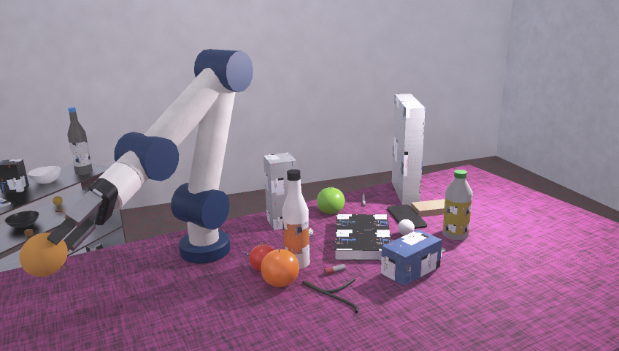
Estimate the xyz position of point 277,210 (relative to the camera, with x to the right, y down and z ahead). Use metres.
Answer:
(-0.087, 0.093, 1.358)

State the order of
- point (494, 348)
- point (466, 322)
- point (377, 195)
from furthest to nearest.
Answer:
point (377, 195) → point (466, 322) → point (494, 348)

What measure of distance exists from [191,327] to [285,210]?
1.050ft

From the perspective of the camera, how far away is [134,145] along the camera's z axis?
1089 mm

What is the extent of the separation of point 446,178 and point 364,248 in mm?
613

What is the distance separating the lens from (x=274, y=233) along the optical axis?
4.451 feet

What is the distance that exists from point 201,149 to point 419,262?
0.561m

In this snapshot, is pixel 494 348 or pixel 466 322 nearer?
pixel 494 348

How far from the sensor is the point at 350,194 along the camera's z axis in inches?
62.72

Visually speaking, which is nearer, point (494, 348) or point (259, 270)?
point (494, 348)

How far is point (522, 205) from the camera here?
4.864 feet

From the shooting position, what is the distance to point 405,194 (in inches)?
58.75

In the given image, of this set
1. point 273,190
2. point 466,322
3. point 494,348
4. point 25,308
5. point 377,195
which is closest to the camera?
point 494,348

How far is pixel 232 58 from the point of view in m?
1.158

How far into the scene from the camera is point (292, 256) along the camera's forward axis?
1.103 metres

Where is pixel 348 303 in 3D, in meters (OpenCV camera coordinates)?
(0.080, 0.262, 1.044)

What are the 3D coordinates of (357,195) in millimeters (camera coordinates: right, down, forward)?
(149, 63, 1586)

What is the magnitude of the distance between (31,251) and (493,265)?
96.0cm

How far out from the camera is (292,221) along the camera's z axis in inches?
44.94

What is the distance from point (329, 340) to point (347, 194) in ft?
2.294

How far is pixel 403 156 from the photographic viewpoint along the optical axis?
1465 millimetres

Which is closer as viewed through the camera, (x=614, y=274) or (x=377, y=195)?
(x=614, y=274)

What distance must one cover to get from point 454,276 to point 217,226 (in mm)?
560
